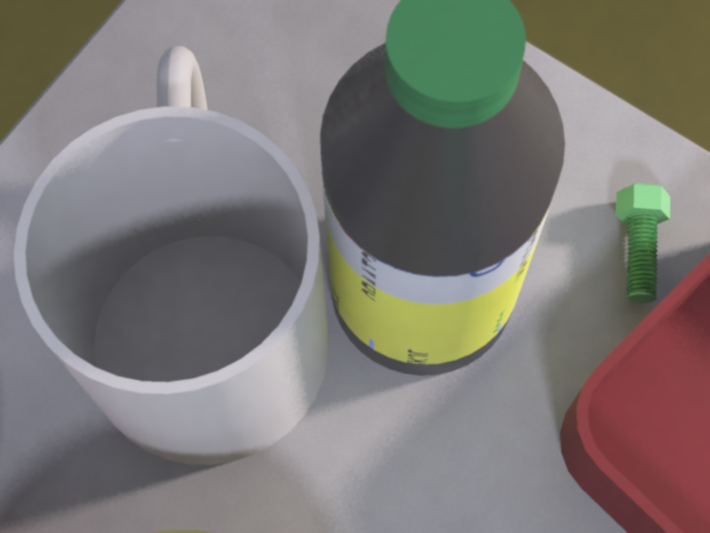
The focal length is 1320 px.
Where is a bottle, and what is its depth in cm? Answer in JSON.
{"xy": [437, 183], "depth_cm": 30.6}
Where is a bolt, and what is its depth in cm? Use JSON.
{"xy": [642, 235], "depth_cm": 43.5}
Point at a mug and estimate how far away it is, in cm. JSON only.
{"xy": [179, 275], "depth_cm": 44.0}
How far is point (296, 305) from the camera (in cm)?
33.9
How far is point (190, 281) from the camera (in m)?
0.44
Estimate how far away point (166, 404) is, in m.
0.34
